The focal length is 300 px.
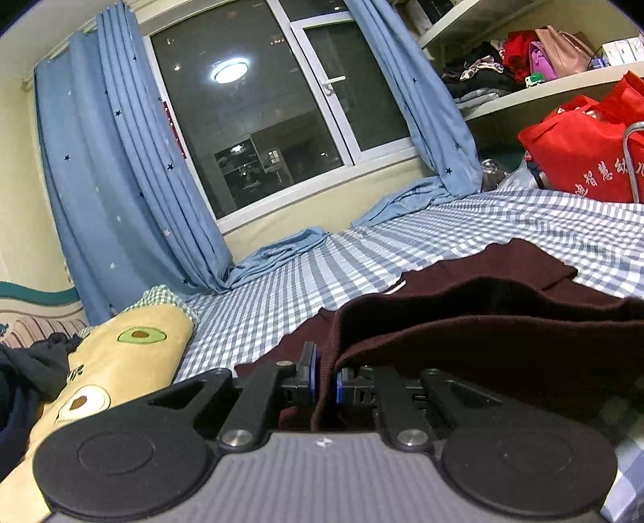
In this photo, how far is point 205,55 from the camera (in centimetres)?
130.8

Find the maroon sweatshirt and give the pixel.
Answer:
(503, 334)

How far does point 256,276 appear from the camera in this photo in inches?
51.52

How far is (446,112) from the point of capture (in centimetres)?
117.9

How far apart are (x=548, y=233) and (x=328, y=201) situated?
1122 millimetres

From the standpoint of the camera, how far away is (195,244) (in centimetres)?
126.0

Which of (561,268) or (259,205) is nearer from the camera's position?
(561,268)

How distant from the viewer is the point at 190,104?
4.545 ft

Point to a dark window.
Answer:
(258, 121)

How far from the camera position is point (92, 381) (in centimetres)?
44.9

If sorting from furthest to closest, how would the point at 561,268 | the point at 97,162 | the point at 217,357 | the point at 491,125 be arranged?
the point at 491,125, the point at 97,162, the point at 217,357, the point at 561,268

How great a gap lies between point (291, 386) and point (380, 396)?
0.031 metres

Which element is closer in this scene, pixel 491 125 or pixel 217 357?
pixel 217 357

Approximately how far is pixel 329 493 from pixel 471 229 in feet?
2.948

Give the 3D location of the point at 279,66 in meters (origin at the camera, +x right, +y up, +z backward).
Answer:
(-0.270, 1.241, -1.404)

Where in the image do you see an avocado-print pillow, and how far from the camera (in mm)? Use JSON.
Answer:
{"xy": [121, 362], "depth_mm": 532}

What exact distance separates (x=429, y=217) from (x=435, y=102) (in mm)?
635

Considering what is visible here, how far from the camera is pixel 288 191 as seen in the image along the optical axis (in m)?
1.477

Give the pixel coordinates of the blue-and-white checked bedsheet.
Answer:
(282, 290)

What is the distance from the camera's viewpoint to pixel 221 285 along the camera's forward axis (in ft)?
4.306

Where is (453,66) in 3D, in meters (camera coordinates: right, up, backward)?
(0.684, 1.136, -1.184)
